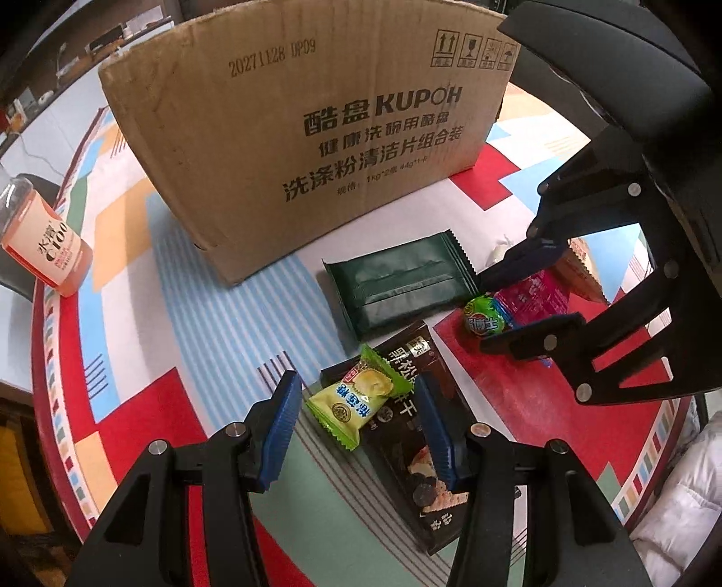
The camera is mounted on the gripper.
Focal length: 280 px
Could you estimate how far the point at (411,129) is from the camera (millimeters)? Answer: 136
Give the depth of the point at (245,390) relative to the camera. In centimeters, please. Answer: 14.5
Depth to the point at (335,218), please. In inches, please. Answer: 6.9
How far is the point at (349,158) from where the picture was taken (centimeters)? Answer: 13.4
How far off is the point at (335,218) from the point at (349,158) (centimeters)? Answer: 4.7
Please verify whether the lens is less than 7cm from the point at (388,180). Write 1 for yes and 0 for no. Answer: 0
